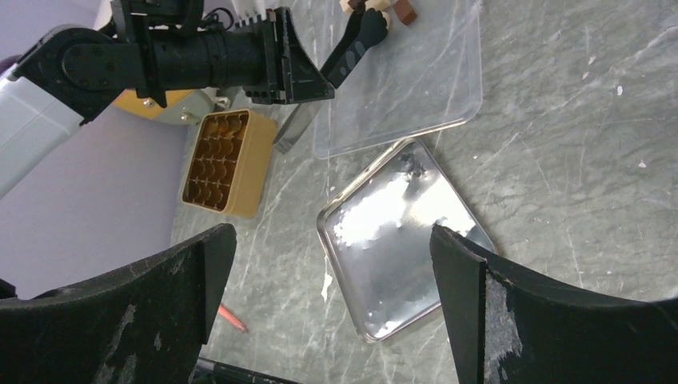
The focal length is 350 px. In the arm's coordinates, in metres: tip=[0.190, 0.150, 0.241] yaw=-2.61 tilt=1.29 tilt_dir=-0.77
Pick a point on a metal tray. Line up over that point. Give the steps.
Metal tray: at (380, 216)
Going straight down, the gripper lands at: (512, 270)
Offset right in the image ≈ -0.143 m
Offset up in the image ≈ 0.072 m
Image right, in the arm's axes = (cos(yaw), sin(yaw)) = (cos(-2.61), sin(-2.61)) = (-0.862, -0.507)
Image up, in the arm's axes = (-sin(yaw), cos(yaw)) = (0.507, -0.862)
Move = offset right × image right + offset up × image up = -0.143 × (-0.862, -0.507) + 0.072 × (0.507, -0.862) = (0.160, 0.010) m
New position = tip + move = (0.190, 0.150) + (0.160, 0.010) = (0.350, 0.160) m
Length of the move = √(0.160² + 0.010²) = 0.160 m
Lined up to begin with (within 0.02 m)? 0.160 ≥ 0.02, so no
